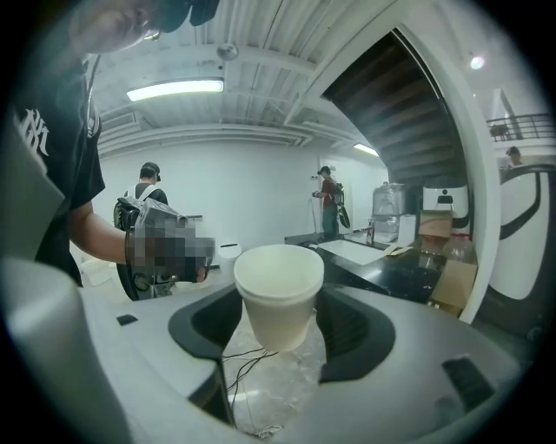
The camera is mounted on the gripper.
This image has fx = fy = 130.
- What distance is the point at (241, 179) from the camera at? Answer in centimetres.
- Approx. 238.9 centimetres.
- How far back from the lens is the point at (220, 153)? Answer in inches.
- Approx. 87.3 inches.
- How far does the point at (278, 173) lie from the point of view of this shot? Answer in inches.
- Approx. 103.4 inches.
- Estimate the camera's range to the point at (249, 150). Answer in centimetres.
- Approx. 239.4 centimetres.
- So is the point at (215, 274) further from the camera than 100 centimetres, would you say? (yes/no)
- Yes.
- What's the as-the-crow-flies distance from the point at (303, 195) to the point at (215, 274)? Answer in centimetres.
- Approx. 238.4 centimetres.
